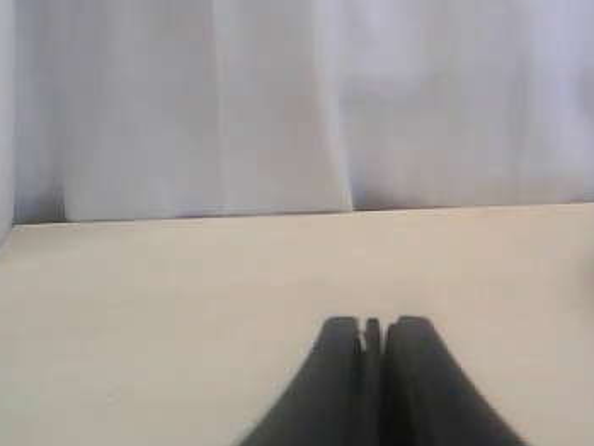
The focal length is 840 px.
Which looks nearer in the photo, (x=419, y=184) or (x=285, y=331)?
(x=285, y=331)

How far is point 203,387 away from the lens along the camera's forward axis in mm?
509

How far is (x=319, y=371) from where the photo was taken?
3.89 inches

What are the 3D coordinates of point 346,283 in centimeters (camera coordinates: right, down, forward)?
(3.6, 4.4, 60.9)

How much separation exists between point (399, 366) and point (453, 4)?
1.898 ft

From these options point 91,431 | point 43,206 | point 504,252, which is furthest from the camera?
point 43,206

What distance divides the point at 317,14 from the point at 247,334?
9.87 inches

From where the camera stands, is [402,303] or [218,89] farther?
[218,89]

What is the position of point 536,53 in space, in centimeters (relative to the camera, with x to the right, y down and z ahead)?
(19.3, -13.7, 65.6)

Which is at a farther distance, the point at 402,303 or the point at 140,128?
the point at 140,128

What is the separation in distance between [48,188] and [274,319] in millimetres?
269

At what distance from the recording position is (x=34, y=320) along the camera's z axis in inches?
23.49

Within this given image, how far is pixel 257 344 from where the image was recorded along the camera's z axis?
0.543 metres

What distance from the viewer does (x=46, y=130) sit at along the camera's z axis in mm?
708

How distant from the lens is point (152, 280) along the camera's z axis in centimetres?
63.5

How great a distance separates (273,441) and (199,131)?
2.043 ft

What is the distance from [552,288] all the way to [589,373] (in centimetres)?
10.2

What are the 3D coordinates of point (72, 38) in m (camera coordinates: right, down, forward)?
(-0.171, -0.143, 0.668)

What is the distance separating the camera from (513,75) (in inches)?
26.15

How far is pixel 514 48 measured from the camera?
65.4 centimetres

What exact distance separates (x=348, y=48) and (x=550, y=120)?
181mm

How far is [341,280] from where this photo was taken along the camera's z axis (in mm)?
615

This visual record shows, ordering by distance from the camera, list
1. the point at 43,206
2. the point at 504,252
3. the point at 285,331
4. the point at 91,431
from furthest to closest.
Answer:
the point at 43,206 > the point at 504,252 > the point at 285,331 > the point at 91,431
